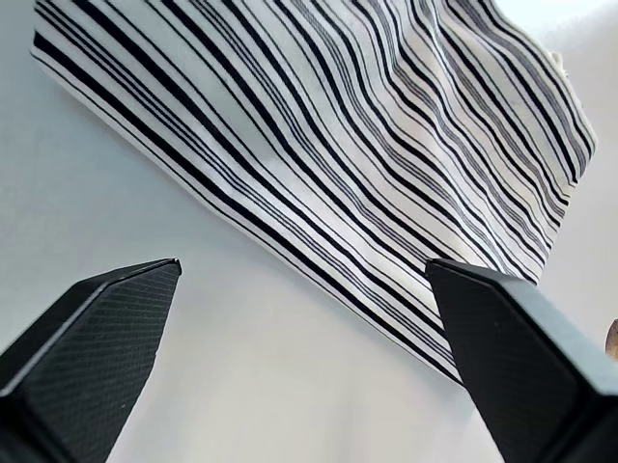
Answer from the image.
<question>Is the striped cloth @ [328, 145] less than 7 centimeters from the camera?</question>
<answer>No</answer>
<question>The striped cloth @ [328, 145] is how far from point [410, 17]?</question>
<answer>~8.4 centimeters</answer>
<question>Estimate depth: point [494, 290].</question>
<answer>~6.5 centimeters</answer>
<question>Checking: how far is point [327, 120] from my camera right now?</question>
<answer>~13.3 centimeters</answer>
<question>Depth estimate for point [410, 17], please.</question>
<answer>~15.0 centimeters</answer>
<question>Is point [301, 340] nearer the camera than point [31, 259], or is it the reverse?</question>
<answer>Point [31, 259]</answer>
<question>How far do you reckon point [327, 120] is from point [301, 340]?</question>
<answer>~10.3 centimeters</answer>
<question>Between point [504, 76] and point [561, 225], which is further from where the shot was taken?</question>
<answer>Point [561, 225]</answer>
